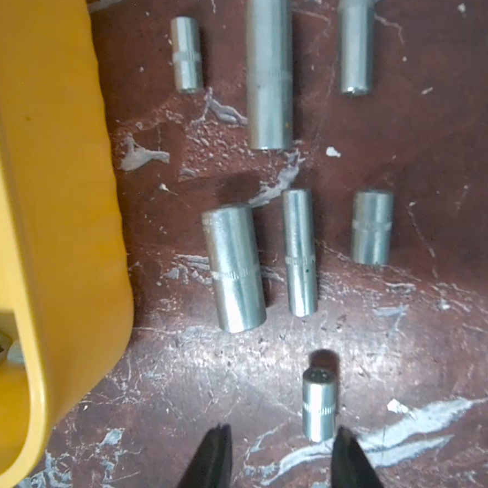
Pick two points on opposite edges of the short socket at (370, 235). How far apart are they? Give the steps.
True size ≈ 2.5 cm
Edges: (368, 264), (374, 190)
Size in the image = sqrt((374 - 368)^2 + (264 - 190)^2) = 74 px
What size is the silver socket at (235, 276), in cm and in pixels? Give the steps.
True size ≈ 4.7 cm
Edges: (225, 206), (244, 330)
Size in the image = sqrt((244 - 225)^2 + (330 - 206)^2) = 125 px
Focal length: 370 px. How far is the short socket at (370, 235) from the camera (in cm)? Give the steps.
Depth = focal length * true size / size in the image = 370 * 2.5 / 74 = 12.5 cm
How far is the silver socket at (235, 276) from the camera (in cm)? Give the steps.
Depth = focal length * true size / size in the image = 370 * 4.7 / 125 = 13.9 cm
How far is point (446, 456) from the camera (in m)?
0.154
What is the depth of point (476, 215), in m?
0.135
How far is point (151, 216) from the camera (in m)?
0.171
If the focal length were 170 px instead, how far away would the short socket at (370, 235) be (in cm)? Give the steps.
Depth = focal length * true size / size in the image = 170 * 2.5 / 74 = 5.7 cm
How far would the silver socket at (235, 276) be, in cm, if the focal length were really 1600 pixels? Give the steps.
Depth = focal length * true size / size in the image = 1600 * 4.7 / 125 = 60.2 cm
